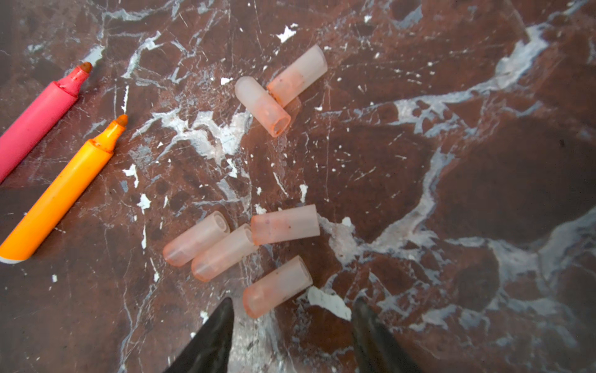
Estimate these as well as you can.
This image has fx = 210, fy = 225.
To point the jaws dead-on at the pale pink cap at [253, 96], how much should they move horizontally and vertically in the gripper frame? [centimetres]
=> Go 2.0 cm to the left and 7.7 cm up.
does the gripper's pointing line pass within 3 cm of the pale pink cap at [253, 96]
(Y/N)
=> N
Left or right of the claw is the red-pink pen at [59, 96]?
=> I'm going with left.
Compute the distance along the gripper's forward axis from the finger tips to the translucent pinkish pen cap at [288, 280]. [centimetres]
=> Looks like 1.6 cm.
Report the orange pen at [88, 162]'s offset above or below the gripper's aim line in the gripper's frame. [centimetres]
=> In gripper coordinates, the vertical correction needed to align with the orange pen at [88, 162] is 3.9 cm up.
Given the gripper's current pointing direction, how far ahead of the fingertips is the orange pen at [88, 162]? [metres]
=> 0.073 m more.
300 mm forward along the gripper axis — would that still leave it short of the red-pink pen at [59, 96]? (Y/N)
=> N
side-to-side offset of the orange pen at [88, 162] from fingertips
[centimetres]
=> Estimate: 13.4 cm to the left.
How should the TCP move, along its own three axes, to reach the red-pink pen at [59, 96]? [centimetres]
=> In the end effector's own frame, reaching the red-pink pen at [59, 96] takes a move of 16.8 cm to the left, 7.5 cm up and 10.6 cm forward.
